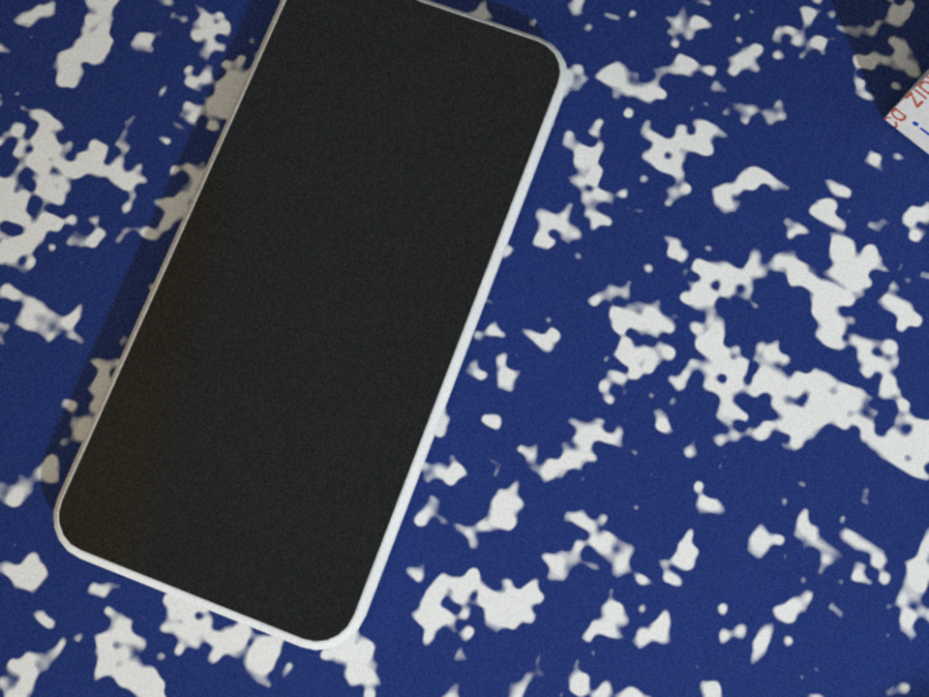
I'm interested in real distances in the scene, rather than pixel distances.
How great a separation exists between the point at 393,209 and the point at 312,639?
101 millimetres

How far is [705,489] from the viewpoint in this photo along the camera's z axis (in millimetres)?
214

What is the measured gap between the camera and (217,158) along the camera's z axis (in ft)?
0.73

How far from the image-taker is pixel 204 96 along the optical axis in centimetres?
23.4

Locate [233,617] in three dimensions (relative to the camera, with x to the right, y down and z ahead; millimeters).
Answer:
(-52, 60, 204)

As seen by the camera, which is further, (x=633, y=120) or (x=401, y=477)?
(x=633, y=120)

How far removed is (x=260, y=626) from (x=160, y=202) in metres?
0.11

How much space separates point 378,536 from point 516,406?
4.5 cm

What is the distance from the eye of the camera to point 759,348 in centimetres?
22.0

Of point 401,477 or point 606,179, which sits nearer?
point 401,477

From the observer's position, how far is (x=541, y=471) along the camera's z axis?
0.22 metres

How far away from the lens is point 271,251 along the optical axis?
0.22 m

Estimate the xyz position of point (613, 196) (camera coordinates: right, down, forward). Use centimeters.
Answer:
(3.7, -3.8, 22.8)

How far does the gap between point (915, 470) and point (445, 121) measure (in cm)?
13.9

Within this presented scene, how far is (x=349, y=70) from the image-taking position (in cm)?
22.6

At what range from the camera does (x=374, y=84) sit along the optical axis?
0.740ft
